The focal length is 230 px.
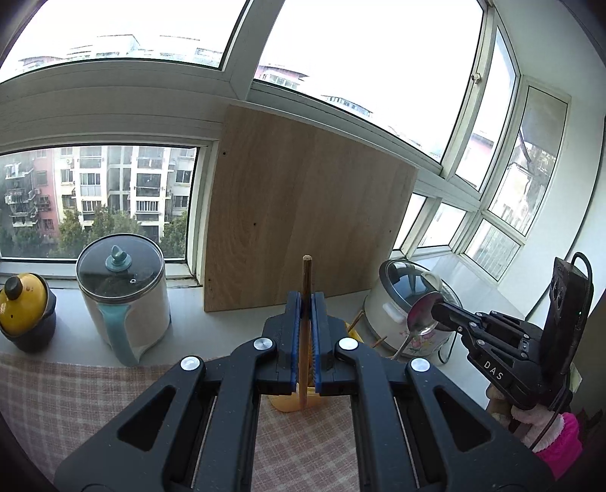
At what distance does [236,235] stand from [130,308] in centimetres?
23.3

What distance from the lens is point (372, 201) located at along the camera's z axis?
0.569 m

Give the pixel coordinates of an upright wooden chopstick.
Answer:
[306, 303]

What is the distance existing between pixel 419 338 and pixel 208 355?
45.0 cm

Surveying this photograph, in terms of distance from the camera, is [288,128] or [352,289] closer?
[288,128]

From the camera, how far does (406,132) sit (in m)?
0.671

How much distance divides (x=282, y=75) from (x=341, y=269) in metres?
0.501

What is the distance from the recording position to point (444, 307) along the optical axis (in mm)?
190

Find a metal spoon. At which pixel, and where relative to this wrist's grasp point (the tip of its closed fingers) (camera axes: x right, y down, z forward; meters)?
(419, 320), offset (0.119, 0.049, 0.080)

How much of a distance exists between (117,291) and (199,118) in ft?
0.976

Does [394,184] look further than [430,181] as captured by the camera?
No

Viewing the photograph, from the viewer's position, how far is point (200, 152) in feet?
1.311

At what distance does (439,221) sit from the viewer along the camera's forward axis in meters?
1.174

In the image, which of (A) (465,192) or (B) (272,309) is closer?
(B) (272,309)

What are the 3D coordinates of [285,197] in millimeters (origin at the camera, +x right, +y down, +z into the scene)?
(-36, -79, 442)

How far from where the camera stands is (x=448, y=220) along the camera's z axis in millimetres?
1236

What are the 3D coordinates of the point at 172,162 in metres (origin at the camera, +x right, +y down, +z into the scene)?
(-0.265, -0.155, 0.397)

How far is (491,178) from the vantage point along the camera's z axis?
1.159 metres

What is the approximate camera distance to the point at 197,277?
1.719 ft
